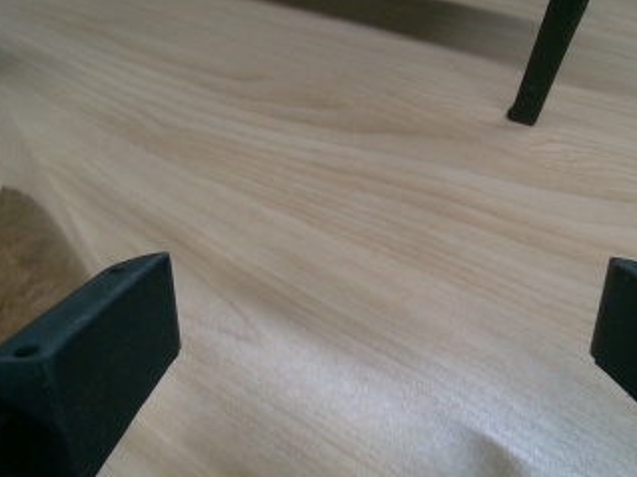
How far back from the lens is the spot at pixel (378, 122)? Reply in plain English.
=> The spot at pixel (378, 122) sits about 8.0 inches away.
So how far away from us is the spot at pixel (354, 90) in this picture? Reply in plain English.
=> Estimated at 8.8 inches.
Next: the spot at pixel (136, 18) or the spot at pixel (442, 368), which is closer to the camera? Reply in plain English.
=> The spot at pixel (442, 368), it seems.
Would you say the spot at pixel (192, 332) sits under 7 inches away from the camera?
=> Yes
